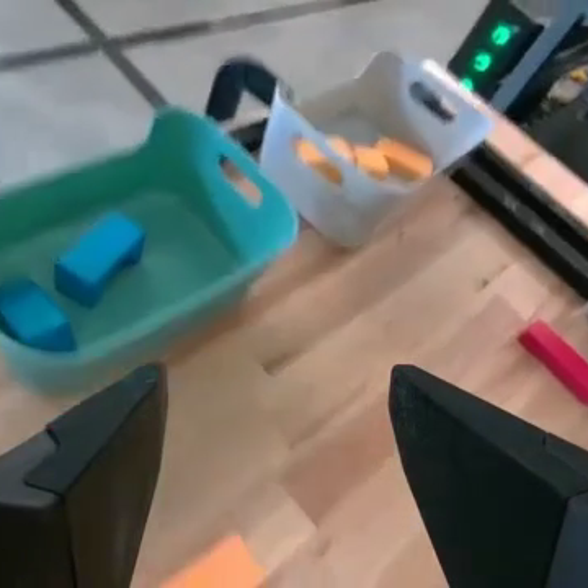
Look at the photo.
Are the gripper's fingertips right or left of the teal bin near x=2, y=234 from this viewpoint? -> right
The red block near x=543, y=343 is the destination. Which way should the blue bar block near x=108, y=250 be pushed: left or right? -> right
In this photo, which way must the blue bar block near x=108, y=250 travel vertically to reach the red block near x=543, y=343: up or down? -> down
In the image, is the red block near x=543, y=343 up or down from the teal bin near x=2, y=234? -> down
